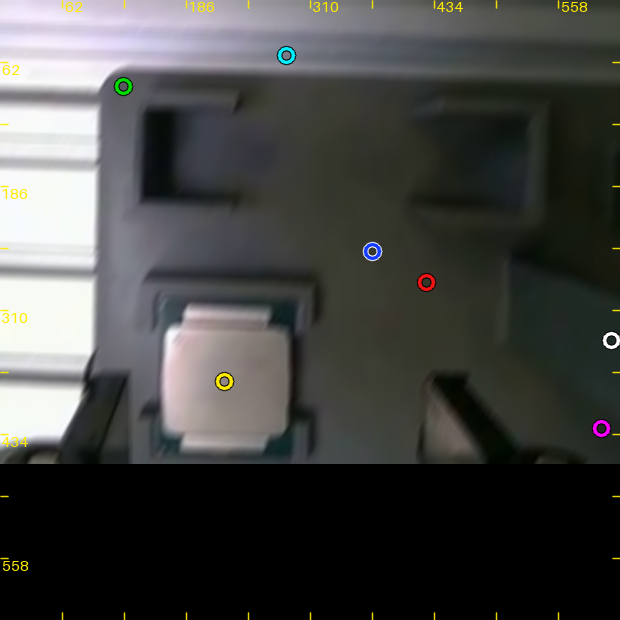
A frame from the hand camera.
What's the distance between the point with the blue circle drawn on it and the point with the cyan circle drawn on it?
7.5 centimeters.
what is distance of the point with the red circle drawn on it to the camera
27.8 centimeters.
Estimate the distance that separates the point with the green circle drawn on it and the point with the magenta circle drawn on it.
20.8 centimeters.
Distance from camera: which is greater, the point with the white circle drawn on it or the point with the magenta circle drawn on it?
The point with the magenta circle drawn on it.
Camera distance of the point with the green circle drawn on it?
25.9 centimeters.
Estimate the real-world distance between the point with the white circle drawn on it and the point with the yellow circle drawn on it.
11.9 centimeters.
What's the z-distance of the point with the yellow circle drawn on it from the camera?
25.9 centimeters.
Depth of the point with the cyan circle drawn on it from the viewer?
27.0 centimeters.
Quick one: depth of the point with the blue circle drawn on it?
27.4 centimeters.
